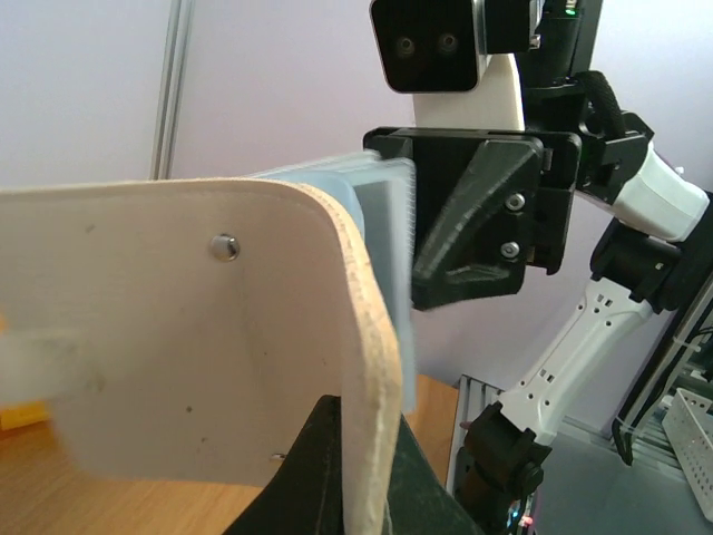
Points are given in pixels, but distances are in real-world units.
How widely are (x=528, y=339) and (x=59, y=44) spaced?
895mm

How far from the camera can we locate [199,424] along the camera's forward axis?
5.61 inches

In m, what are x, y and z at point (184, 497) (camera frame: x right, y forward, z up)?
(-0.182, 0.466, -0.252)

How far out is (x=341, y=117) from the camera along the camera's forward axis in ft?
2.571

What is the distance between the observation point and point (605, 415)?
2.584ft

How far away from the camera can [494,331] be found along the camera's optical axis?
0.812m

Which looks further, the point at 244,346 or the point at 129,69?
the point at 129,69

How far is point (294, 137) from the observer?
0.819 metres

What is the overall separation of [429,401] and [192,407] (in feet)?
2.175

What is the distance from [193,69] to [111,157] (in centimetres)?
22.9

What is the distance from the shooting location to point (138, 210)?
0.386ft

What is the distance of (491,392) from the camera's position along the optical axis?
82.6cm

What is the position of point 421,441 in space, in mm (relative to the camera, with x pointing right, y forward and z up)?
(103, 653, -267)

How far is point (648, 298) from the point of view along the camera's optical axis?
17.79 inches

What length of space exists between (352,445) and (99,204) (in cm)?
9.7

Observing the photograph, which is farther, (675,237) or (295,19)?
(295,19)

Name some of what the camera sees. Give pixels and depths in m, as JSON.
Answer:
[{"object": "cream cover", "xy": [189, 334], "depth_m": 0.131}]

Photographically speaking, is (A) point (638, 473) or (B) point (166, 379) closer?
(B) point (166, 379)
